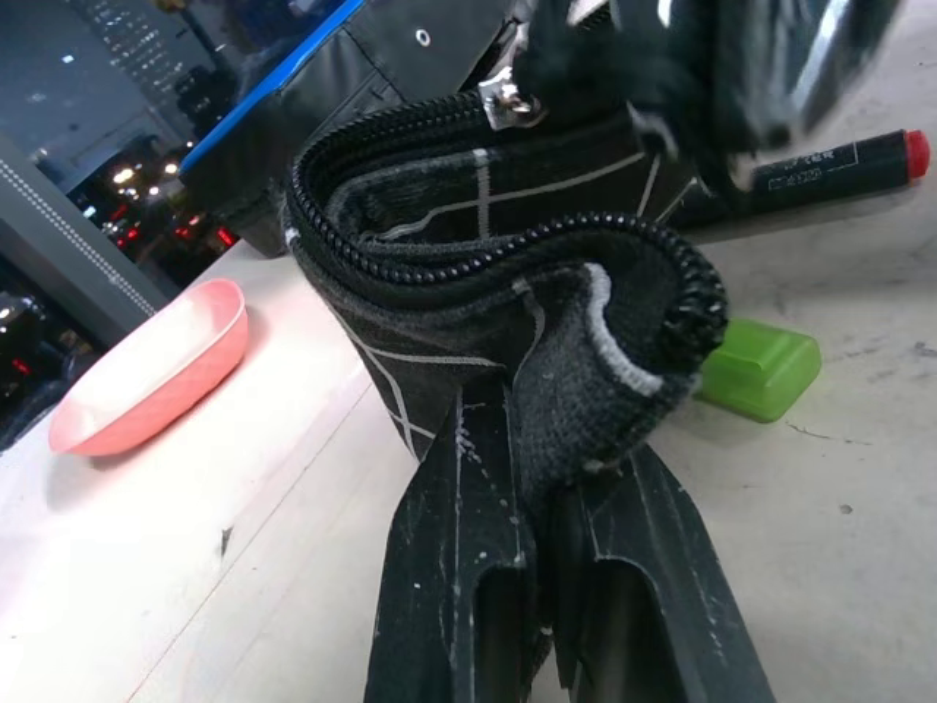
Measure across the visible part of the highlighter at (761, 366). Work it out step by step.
Real size ≈ 2.6 cm
Opposite edges: (743, 415), (776, 329)
Size in pixels = √((776 - 743)² + (415 - 329)²) = 92 px
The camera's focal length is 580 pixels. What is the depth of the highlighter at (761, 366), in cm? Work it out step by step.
Depth = focal length × real size / size in pixels = 580 × 2.6 / 92 = 16.4 cm
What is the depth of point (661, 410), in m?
0.06
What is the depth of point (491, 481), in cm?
6.5
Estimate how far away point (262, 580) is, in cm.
21.3
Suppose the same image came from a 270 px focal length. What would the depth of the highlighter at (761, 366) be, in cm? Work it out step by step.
Depth = focal length × real size / size in pixels = 270 × 2.6 / 92 = 7.6 cm
